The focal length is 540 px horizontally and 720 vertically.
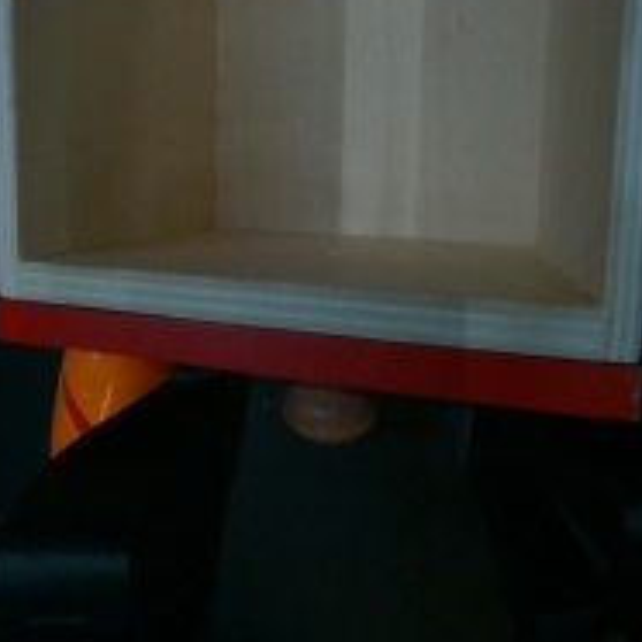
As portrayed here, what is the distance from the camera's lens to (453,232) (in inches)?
6.03

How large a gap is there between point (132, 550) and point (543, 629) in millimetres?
75

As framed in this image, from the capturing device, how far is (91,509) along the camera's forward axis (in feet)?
0.25

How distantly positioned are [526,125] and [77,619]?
5.23 inches

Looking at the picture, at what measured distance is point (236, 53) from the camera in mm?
165

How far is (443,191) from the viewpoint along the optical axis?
153 mm

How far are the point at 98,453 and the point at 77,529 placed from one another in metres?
0.01

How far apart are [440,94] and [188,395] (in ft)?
0.31

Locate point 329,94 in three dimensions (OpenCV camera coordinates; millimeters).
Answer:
(3, -50, 159)

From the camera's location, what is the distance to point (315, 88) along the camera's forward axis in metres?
0.16

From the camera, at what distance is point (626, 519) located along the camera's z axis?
0.237 ft

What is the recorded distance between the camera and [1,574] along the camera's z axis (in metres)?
0.07

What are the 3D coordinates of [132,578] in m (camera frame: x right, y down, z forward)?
(-0.025, 0.025, 0.072)

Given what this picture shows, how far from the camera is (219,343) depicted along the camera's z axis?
0.307 feet

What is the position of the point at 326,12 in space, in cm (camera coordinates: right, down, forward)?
(0.2, -6.8, 15.6)

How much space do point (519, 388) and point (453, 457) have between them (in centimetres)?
8.9

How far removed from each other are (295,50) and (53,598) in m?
0.13

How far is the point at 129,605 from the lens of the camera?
0.238 ft
